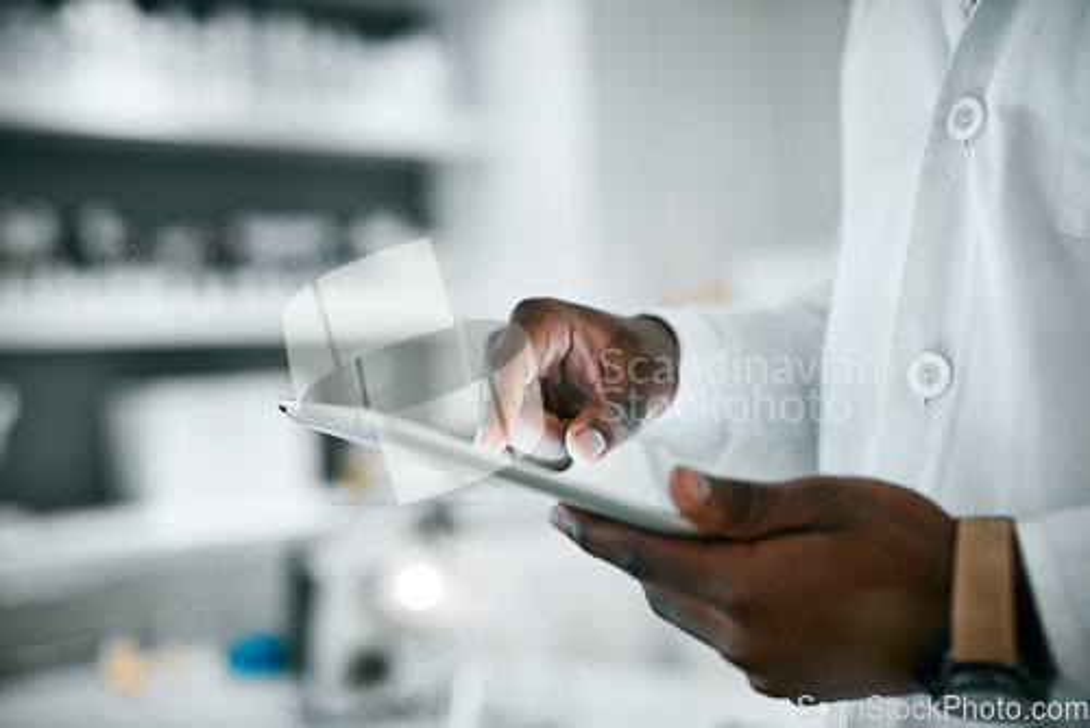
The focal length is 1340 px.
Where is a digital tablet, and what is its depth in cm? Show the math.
Pixel: (478, 465)
Opposite edges: (277, 404), (696, 530)
Apparent span = sqrt((696 - 277)^2 + (530 - 404)^2) = 438 px
Actual span: about 21.0 cm
Depth = focal length * actual span / apparent span = 1340 * 21.0 / 438 = 64.2 cm
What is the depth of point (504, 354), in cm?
78.7
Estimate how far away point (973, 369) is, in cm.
80.4
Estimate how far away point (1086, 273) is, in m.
0.780
